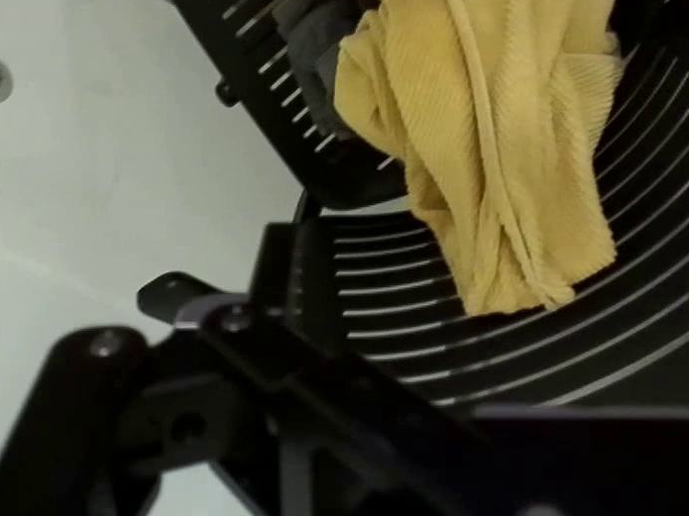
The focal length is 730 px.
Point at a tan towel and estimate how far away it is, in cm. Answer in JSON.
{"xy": [496, 61], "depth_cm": 62.9}
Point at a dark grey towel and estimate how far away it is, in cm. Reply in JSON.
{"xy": [316, 26], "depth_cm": 80.0}
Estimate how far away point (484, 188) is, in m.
0.667
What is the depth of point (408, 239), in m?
0.841
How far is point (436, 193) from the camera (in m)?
0.776
